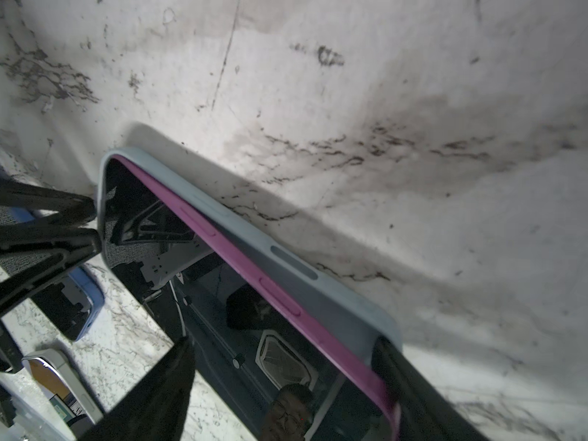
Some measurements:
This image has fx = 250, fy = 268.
Input: Estimate how far from the lens pixel (61, 218) is.
[A] 7.6 in [B] 4.9 in [C] 3.2 in
Output: [B]
Input: Can you tell how far pixel (560, 315) is from the camera?
[A] 3.2 in [B] 6.0 in
Output: [A]
Input: i need the depth for pixel (26, 268)
[A] 4.4 in [B] 2.3 in
Output: [A]
Input: Is pixel (399, 322) set back farther from the camera than pixel (353, 74)?
[A] No [B] Yes
Output: [B]
Input: Could you estimate how far pixel (384, 425) is from the camera?
[A] 13.8 in [B] 7.2 in [C] 3.8 in [D] 2.0 in
Output: [C]
Input: The grey phone case at (287, 263) — depth?
[A] 2.3 in [B] 6.2 in [C] 3.8 in
Output: [C]
